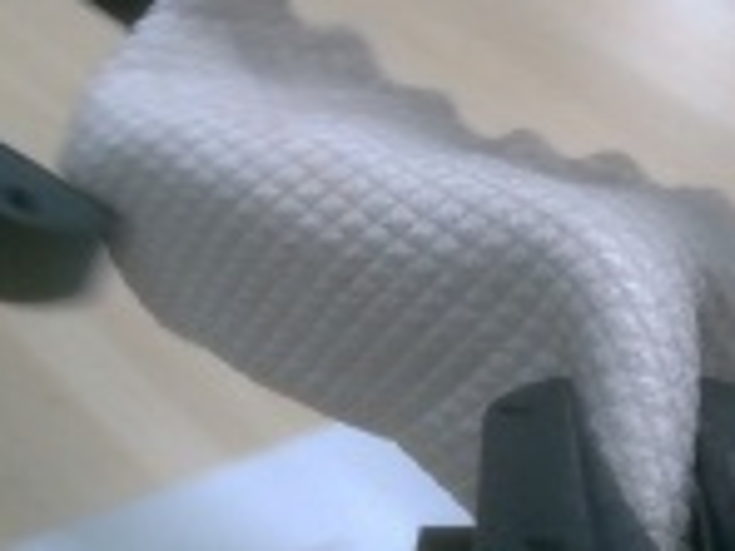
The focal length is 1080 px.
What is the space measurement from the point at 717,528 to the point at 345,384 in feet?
0.20

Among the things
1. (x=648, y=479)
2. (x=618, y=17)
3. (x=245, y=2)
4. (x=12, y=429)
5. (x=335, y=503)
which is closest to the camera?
(x=648, y=479)

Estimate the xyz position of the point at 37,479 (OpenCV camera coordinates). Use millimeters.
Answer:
(-86, 54, 296)

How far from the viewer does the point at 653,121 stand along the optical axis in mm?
458

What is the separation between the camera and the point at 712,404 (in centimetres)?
9.2

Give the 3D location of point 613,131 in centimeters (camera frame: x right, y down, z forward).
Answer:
(10.3, -6.0, 44.9)

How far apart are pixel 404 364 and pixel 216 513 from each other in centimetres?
16.3

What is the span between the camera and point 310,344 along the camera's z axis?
130 millimetres

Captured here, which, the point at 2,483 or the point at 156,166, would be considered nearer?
the point at 156,166

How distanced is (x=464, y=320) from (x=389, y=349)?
0.041 feet

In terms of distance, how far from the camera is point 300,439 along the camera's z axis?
308mm

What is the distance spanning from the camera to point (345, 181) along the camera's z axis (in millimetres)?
120

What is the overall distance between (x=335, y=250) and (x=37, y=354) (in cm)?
23.5

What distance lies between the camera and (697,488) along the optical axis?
85mm

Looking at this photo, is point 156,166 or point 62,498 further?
point 62,498

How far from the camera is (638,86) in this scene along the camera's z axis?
48.0cm

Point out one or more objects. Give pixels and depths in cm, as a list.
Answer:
- white paper towel (444, 275): 11.1 cm

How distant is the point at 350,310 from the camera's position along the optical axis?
0.398 ft
